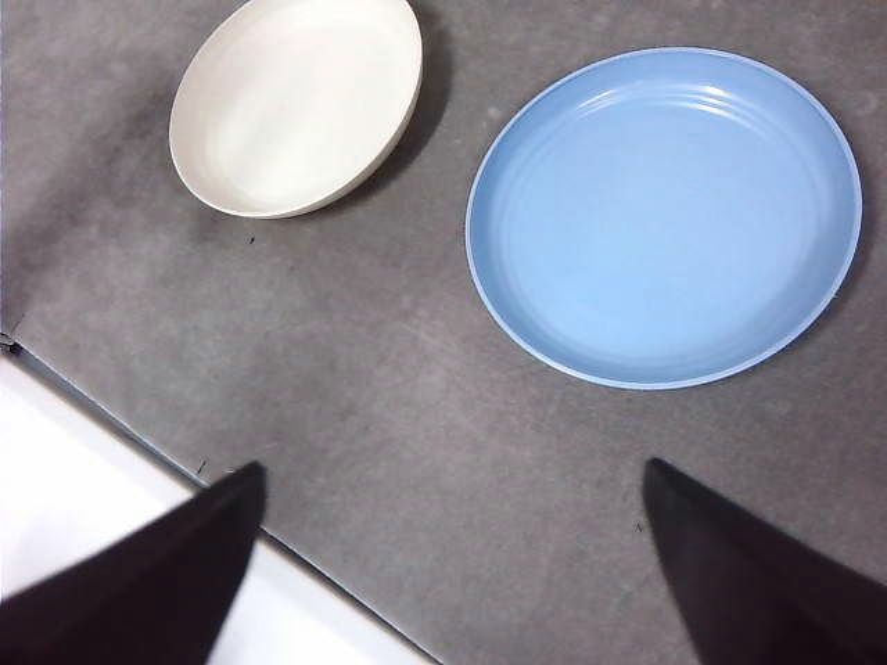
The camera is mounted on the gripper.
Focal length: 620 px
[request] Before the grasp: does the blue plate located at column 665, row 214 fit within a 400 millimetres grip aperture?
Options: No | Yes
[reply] Yes
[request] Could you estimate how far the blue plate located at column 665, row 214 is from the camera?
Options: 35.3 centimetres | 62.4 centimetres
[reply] 35.3 centimetres
